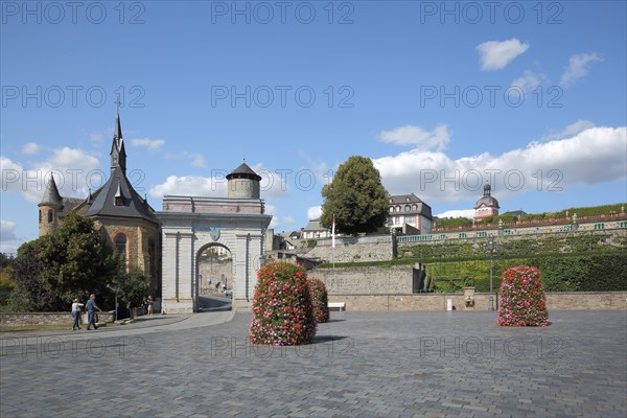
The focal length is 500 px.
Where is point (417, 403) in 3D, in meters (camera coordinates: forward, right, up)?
(7.33, 1.51, -2.84)

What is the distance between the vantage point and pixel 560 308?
31.3 m

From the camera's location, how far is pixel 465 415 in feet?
21.9

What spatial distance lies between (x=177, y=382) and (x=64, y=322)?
69.1 ft

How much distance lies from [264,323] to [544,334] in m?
8.99

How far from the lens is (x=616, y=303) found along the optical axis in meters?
29.9

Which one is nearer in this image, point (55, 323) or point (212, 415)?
point (212, 415)

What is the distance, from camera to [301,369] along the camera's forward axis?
1029 centimetres

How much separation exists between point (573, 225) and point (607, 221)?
13.0 ft

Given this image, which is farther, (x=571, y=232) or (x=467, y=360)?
(x=571, y=232)

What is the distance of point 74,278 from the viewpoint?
105ft

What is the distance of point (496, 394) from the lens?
7797mm

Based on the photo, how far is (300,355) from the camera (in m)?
12.3

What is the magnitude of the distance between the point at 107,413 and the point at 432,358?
7.10 meters

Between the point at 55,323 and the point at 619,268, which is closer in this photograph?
the point at 55,323

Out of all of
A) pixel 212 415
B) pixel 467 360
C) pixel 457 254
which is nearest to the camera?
pixel 212 415

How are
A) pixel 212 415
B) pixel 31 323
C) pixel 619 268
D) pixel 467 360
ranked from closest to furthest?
pixel 212 415, pixel 467 360, pixel 31 323, pixel 619 268

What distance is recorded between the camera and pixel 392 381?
8883 millimetres

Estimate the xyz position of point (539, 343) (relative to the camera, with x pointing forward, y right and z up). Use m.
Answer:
(13.91, 6.25, -3.71)

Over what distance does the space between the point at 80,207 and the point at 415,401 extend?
203 ft

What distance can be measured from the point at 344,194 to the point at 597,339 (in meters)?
46.3

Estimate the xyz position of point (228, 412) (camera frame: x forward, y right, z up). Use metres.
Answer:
(7.00, -1.18, -2.83)

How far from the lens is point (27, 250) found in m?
35.2
